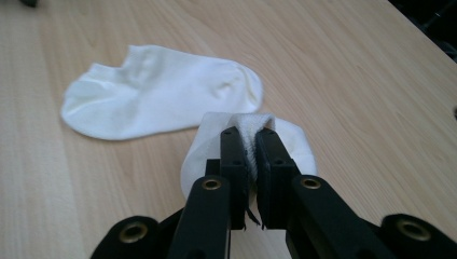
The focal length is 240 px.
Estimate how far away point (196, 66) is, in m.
0.248
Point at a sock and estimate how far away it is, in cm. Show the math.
Pixel: (137, 99)
Opposite edges: (63, 105), (250, 70)
Size in pixels = sqrt((250 - 63)^2 + (105 - 70)^2) = 190 px
Real size: about 18.1 cm
Depth = focal length * real size / size in pixels = 240 * 18.1 / 190 = 22.9 cm
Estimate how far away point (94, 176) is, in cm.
17.4
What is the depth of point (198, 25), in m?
0.279
